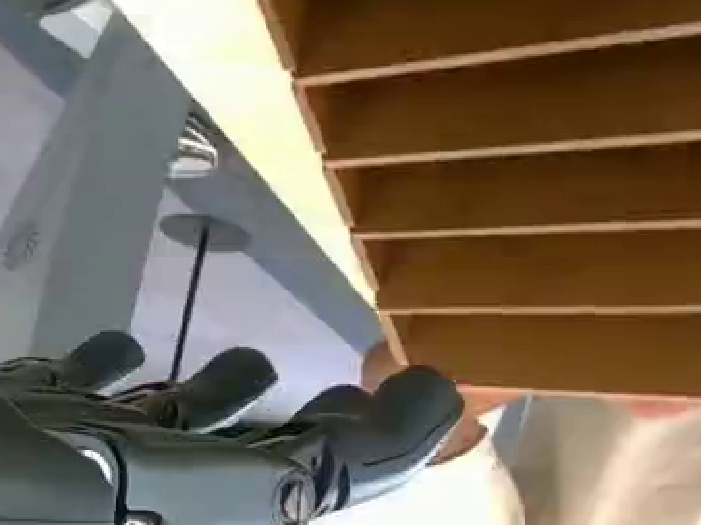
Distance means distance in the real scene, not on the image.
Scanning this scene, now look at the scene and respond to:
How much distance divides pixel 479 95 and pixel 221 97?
20.1 cm

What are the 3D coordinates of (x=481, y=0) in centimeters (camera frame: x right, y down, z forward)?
(2.9, -5.9, 18.9)

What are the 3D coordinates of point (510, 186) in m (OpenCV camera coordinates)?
(0.040, -0.020, 0.223)

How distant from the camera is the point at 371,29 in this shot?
0.197 meters

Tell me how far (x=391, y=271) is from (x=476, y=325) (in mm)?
33

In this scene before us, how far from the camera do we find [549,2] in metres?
0.183

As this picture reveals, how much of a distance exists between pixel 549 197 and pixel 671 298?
0.126 ft

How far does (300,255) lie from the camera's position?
265.5cm

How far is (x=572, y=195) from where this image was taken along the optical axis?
8.50 inches

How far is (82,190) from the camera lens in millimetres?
1323

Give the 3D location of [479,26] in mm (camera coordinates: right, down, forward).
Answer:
(28, -52, 187)

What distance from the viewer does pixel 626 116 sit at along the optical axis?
0.193 meters

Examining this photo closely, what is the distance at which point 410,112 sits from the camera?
21.4 cm

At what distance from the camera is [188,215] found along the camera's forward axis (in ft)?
7.946

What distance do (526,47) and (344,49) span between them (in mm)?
42

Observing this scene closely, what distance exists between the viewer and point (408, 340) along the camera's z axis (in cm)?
26.8

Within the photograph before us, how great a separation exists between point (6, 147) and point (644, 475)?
1.825 m

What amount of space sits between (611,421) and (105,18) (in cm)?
114.7
